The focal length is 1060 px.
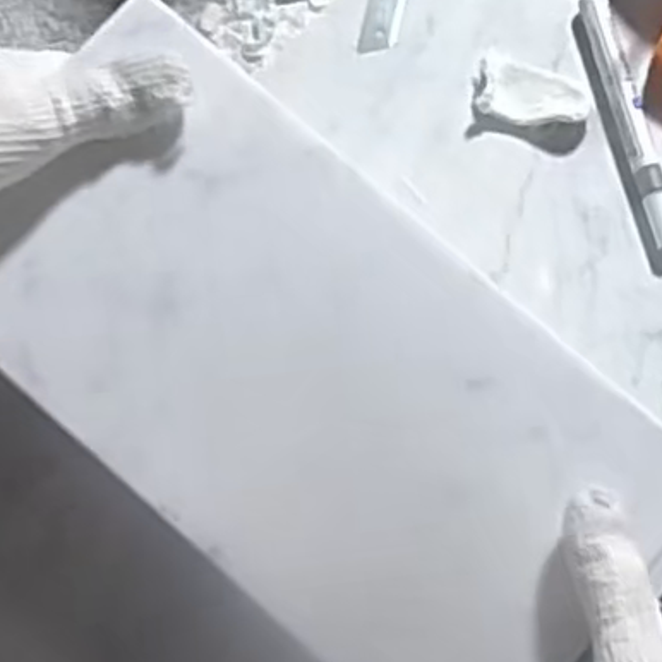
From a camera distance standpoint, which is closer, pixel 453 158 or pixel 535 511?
pixel 535 511

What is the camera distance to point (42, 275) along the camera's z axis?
425 mm

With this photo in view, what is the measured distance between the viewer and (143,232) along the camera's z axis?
42.4 centimetres

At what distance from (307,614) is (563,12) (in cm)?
36.1

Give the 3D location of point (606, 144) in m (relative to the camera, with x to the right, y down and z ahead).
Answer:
(0.147, -0.099, 0.564)

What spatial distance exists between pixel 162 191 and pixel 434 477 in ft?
0.511

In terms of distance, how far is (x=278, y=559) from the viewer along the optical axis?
0.393m

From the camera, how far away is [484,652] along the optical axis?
1.252 ft

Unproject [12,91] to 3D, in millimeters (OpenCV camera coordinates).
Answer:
(-117, -88, 409)

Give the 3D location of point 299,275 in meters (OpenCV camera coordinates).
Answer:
(-0.012, -0.021, 0.415)

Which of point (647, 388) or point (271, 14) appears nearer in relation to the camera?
point (647, 388)

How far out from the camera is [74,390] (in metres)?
0.412

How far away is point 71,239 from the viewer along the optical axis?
428 millimetres

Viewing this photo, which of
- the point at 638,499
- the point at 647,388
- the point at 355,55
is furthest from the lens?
the point at 355,55

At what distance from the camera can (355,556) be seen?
393 mm

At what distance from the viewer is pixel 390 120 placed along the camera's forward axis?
0.579 meters

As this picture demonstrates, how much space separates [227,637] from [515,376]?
0.737ft

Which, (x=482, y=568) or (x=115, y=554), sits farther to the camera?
(x=115, y=554)

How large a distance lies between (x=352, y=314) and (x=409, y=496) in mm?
73

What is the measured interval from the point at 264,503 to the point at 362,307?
83mm

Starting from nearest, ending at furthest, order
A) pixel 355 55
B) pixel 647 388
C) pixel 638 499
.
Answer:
pixel 638 499 < pixel 647 388 < pixel 355 55

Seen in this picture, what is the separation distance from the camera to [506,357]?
0.404m

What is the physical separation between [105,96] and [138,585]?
249 mm
